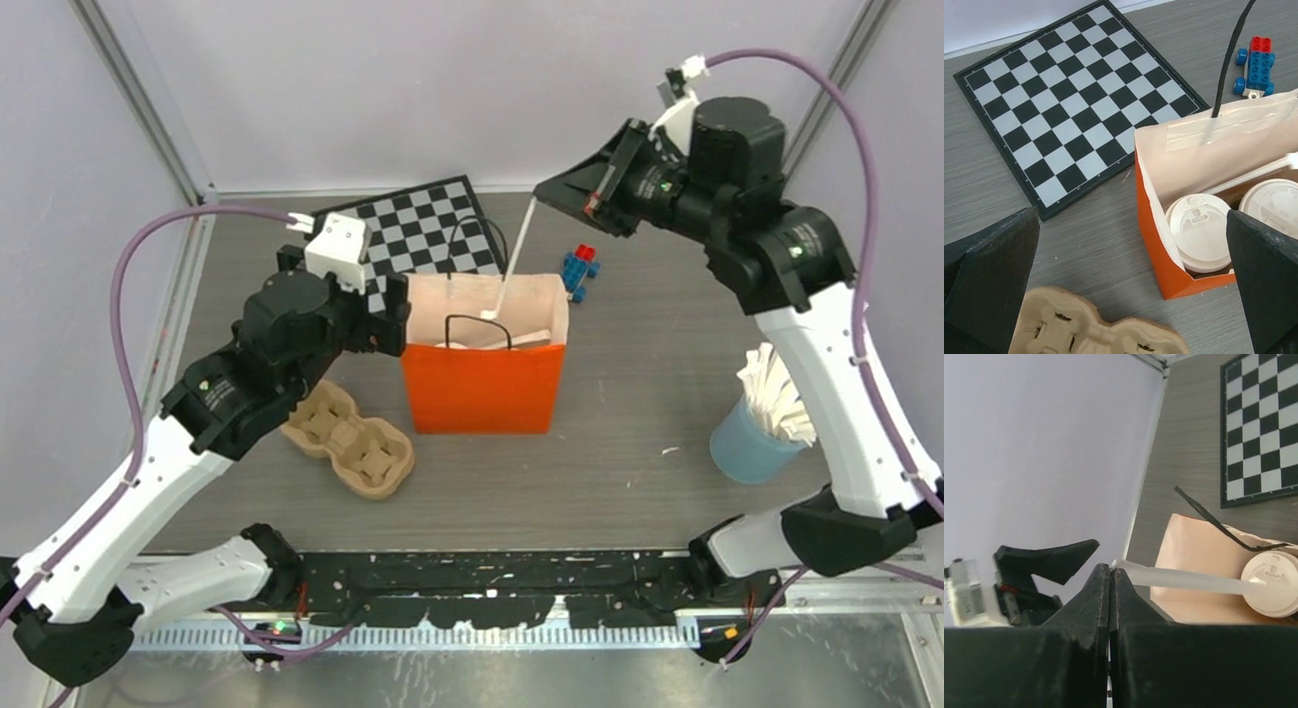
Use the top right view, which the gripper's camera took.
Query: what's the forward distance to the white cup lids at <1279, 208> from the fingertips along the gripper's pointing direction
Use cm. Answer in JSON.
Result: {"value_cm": 11.8}
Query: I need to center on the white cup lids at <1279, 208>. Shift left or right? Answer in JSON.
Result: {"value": "right"}
